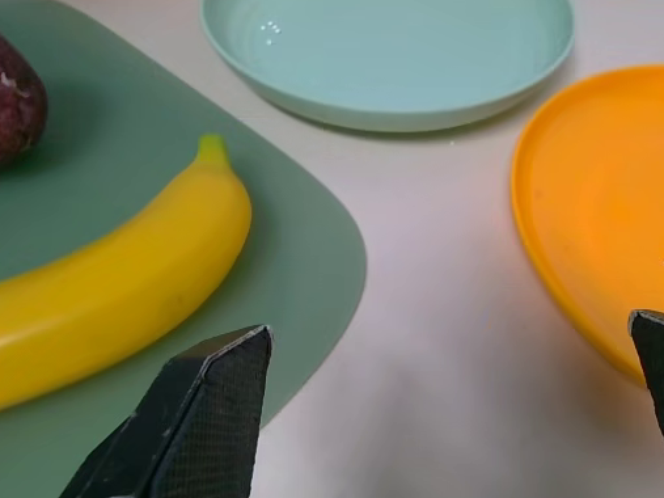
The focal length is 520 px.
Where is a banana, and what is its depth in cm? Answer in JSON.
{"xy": [64, 320], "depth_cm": 14.5}
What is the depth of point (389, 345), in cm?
18.3
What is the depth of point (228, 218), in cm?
17.9
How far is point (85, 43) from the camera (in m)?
0.269
